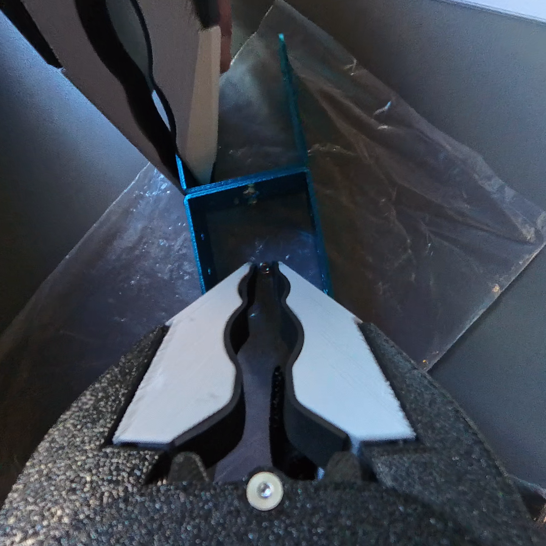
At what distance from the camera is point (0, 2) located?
0.11m

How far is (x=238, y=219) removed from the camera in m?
0.16

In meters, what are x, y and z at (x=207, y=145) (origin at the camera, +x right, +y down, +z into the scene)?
(-0.029, -0.055, 0.137)

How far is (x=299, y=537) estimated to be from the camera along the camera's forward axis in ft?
0.14

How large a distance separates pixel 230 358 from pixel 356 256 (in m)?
0.10

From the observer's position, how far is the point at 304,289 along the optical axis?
0.366 feet

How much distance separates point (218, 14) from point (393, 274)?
12.5cm

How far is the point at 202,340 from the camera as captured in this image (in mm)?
87

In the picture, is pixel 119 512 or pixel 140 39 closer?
pixel 119 512

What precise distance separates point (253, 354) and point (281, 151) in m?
0.10

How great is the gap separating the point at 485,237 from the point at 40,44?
0.20 meters

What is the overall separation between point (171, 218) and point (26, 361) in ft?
0.36

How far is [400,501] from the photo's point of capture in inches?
1.88

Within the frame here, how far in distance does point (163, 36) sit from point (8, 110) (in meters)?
0.13

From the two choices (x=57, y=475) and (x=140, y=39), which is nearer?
(x=57, y=475)

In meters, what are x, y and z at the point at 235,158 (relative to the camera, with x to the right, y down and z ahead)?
(-0.019, -0.058, 0.163)

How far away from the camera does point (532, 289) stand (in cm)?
14.7

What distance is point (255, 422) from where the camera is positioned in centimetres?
15.0

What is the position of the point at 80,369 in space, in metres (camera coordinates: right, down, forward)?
(-0.103, 0.052, 0.157)

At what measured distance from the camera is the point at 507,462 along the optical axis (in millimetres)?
140
